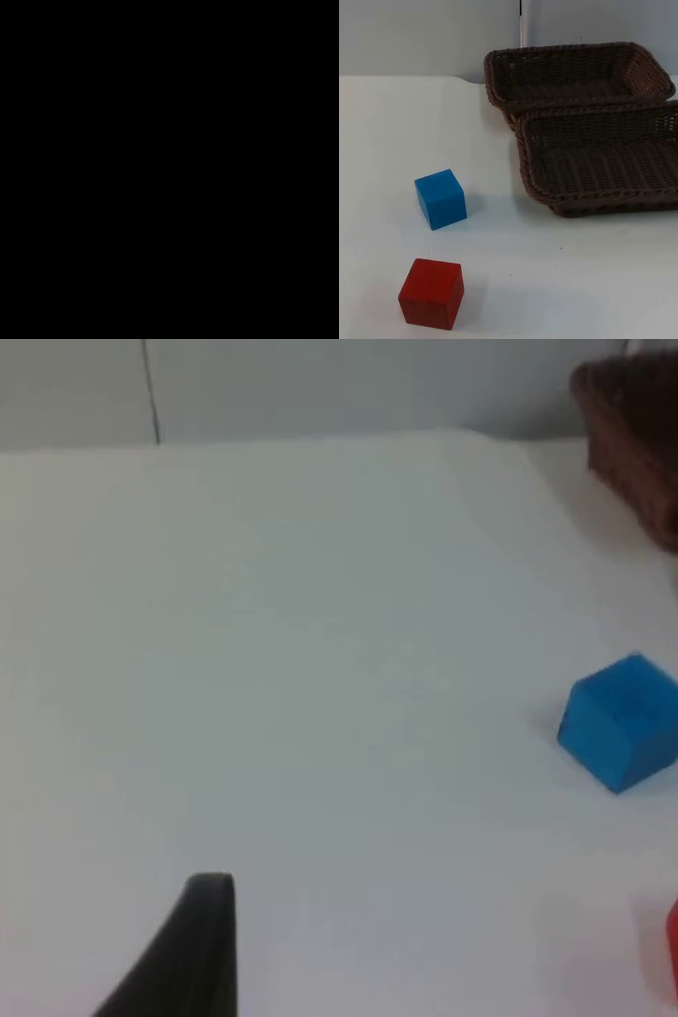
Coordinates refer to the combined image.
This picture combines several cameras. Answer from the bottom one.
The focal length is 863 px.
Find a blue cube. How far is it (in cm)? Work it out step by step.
Pixel: (629, 722)
Endpoints: (583, 766), (667, 675)
Size in pixels = sqrt((667 - 583)^2 + (766 - 675)^2) = 124 px
Real size: about 6.9 cm
Distance = focal length * real size / size in pixels = 863 * 6.9 / 124 = 48.0 cm
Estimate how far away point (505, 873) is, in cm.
47.3
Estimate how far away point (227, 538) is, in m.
0.69
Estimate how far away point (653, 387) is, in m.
0.70
